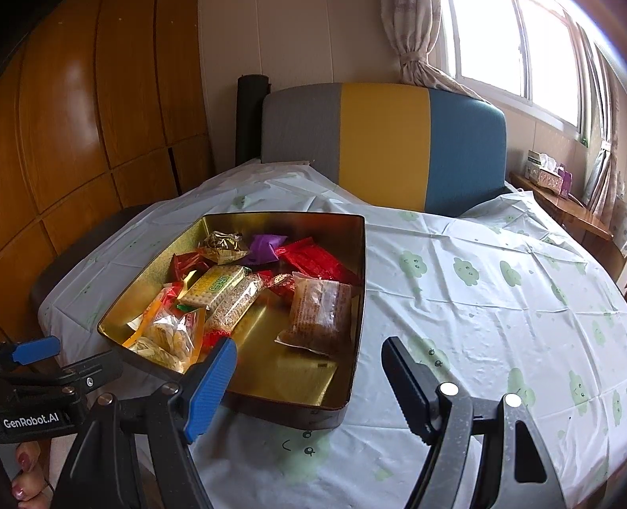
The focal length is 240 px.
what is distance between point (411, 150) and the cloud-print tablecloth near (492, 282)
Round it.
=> The distance from point (411, 150) to the cloud-print tablecloth near (492, 282) is 0.78 m.
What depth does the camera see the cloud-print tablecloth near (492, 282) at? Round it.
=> The distance from the camera to the cloud-print tablecloth near (492, 282) is 0.31 m.
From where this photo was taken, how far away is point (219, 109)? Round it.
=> The estimated depth of point (219, 109) from the camera is 1.30 m.
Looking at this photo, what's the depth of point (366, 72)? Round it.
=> Point (366, 72) has a depth from the camera of 1.00 m.
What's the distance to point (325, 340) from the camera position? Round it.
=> Point (325, 340) appears at a camera distance of 0.22 m.
